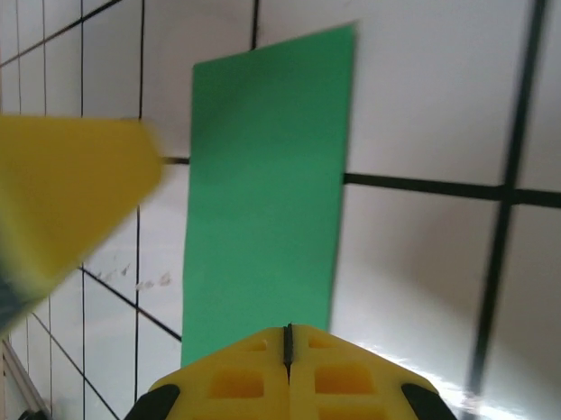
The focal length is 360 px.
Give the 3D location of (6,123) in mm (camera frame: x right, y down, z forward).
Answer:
(-48, -15, 62)

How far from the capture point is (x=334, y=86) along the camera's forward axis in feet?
0.41

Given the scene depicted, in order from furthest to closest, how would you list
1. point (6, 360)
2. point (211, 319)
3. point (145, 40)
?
point (6, 360) → point (145, 40) → point (211, 319)

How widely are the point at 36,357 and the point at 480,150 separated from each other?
0.52m

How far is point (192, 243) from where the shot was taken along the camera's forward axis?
0.616ft

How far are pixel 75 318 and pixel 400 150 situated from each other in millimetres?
332

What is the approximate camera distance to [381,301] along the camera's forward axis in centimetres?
11.6

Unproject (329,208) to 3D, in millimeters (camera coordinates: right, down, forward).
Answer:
(18, 0, 128)

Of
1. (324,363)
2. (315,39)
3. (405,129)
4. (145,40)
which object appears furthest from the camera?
(145,40)

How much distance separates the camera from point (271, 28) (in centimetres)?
14.3

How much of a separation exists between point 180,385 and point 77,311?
0.31 meters

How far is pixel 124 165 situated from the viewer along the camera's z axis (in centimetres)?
7.7

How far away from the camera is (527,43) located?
8.7 cm

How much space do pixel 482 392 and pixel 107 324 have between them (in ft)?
0.85

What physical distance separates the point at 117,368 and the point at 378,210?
9.63 inches

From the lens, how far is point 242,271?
16.2 cm

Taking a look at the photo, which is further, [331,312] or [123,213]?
[331,312]

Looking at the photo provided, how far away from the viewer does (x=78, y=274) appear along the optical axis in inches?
12.19

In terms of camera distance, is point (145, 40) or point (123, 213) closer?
point (123, 213)

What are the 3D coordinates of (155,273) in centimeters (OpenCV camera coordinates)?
(-7.6, 3.9, 21.6)

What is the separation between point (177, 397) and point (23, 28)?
0.48 m

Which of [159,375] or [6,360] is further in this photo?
[6,360]

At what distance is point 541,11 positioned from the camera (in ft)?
0.28
